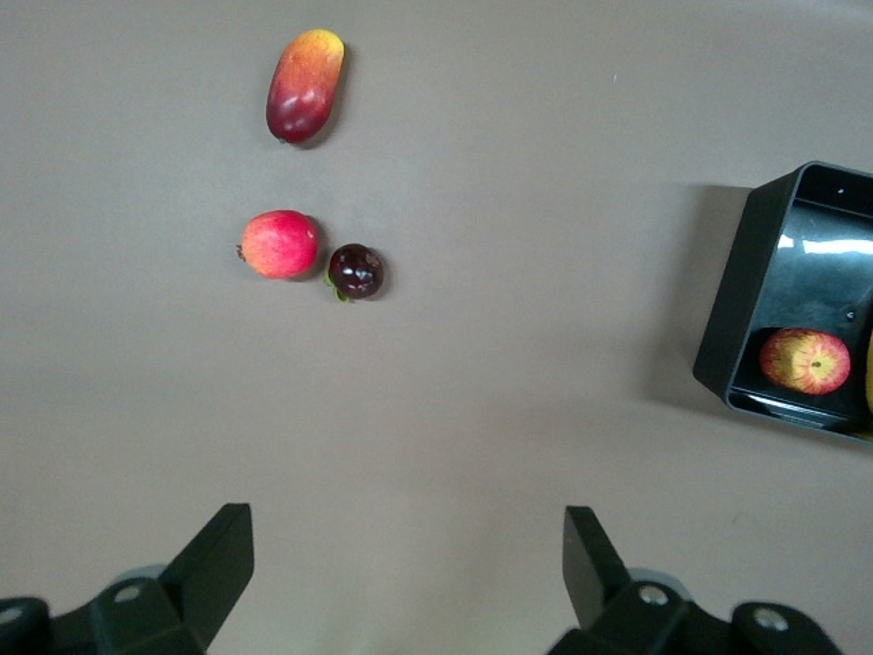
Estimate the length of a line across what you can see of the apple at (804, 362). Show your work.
True span ≈ 6.6 cm
Opposite edges: (804, 329), (804, 393)
Span in pixels = 393 - 329 = 64 px
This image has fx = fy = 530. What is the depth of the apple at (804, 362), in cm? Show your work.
Depth = focal length * true span / span in pixels = 530 * 6.6 / 64 = 54.7 cm
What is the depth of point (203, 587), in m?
0.120
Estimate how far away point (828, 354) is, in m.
0.534
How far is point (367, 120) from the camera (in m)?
0.590
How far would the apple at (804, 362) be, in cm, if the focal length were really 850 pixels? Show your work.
Depth = focal length * true span / span in pixels = 850 * 6.6 / 64 = 87.7 cm
